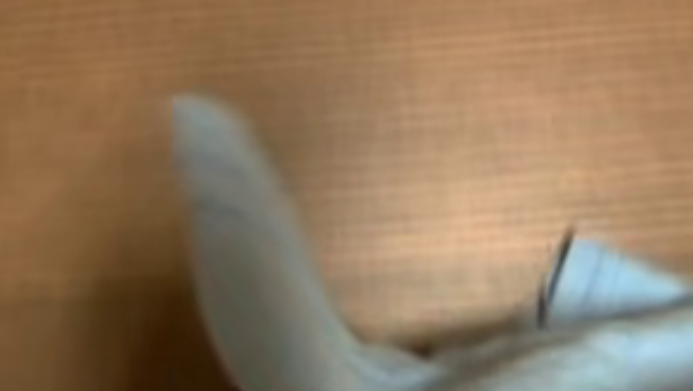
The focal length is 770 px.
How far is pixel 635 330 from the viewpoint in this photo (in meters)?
0.222

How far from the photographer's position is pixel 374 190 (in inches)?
8.81

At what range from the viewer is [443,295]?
22.1cm

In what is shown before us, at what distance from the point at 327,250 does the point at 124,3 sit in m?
0.095

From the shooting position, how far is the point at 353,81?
0.746 ft

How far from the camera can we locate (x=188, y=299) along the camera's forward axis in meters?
0.218

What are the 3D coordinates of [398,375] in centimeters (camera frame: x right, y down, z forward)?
(1.5, 5.1, 21.8)

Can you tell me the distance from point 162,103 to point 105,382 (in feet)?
0.268

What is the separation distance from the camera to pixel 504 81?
0.229 meters

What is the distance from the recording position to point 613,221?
22.5 cm

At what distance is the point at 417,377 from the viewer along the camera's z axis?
0.218m

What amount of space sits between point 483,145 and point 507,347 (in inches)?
2.30

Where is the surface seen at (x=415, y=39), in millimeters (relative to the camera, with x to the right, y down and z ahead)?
(20, -46, 230)

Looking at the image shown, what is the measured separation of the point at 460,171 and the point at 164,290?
9.2 centimetres

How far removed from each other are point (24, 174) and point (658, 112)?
0.187 m

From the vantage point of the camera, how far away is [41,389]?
0.701ft

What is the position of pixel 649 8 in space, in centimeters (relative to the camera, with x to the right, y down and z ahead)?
(9.1, -5.6, 23.3)

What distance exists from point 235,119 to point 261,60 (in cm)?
1.9
